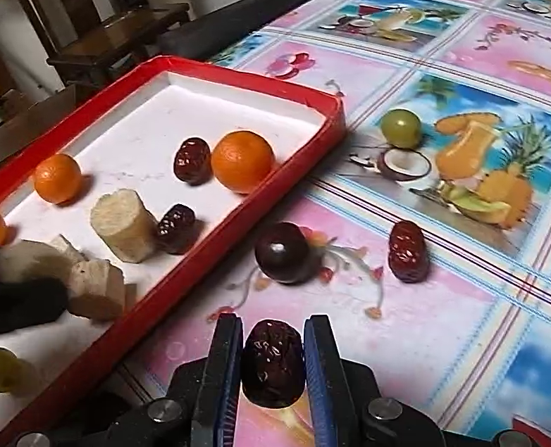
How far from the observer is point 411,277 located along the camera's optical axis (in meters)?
0.192

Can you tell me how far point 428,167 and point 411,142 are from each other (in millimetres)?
19

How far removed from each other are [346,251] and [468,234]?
64 mm

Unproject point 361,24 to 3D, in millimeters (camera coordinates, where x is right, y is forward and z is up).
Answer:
(85, 387, 195)

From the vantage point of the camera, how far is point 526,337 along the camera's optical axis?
16.4 centimetres

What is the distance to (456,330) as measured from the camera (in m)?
0.175

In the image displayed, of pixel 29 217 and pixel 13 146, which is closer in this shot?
pixel 29 217

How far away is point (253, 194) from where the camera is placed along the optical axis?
215 millimetres

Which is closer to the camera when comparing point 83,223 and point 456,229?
point 456,229

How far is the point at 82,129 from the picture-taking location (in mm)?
336

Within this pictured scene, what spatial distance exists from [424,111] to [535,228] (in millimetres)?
118

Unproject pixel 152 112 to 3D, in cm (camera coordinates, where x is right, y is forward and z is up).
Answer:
(-10.4, 34.9, 9.4)

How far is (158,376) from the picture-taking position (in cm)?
19.1

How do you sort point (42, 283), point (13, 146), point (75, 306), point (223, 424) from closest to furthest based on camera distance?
point (223, 424), point (42, 283), point (75, 306), point (13, 146)

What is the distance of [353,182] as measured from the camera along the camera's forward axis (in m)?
0.249

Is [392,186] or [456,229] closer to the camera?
[456,229]

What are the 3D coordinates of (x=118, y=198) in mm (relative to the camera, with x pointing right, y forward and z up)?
(-84, 221, 13)

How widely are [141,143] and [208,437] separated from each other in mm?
279

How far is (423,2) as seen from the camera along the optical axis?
0.402 metres

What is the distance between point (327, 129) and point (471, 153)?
0.295ft

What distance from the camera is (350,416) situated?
0.262ft

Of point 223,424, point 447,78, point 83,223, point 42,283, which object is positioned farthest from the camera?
point 447,78

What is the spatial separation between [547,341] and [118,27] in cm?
168.7
